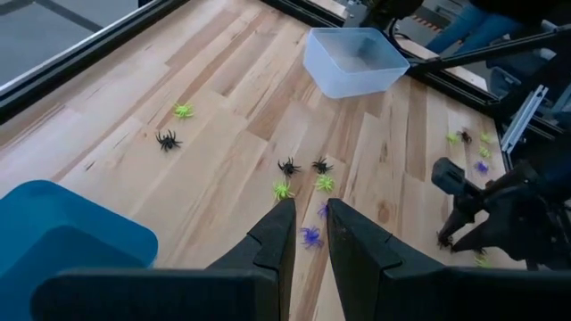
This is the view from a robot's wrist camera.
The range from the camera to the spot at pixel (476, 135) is 626 millimetres.
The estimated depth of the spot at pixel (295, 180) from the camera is 410 millimetres.
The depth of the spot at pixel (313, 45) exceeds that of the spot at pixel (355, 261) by 452 millimetres.
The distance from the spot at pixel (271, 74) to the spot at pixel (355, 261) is 492 millimetres.
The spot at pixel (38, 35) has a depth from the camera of 1546 millimetres.
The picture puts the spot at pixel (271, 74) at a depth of 527 millimetres.
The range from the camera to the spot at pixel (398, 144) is 526 millimetres.
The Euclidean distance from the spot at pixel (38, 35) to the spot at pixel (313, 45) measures 1788 millimetres.
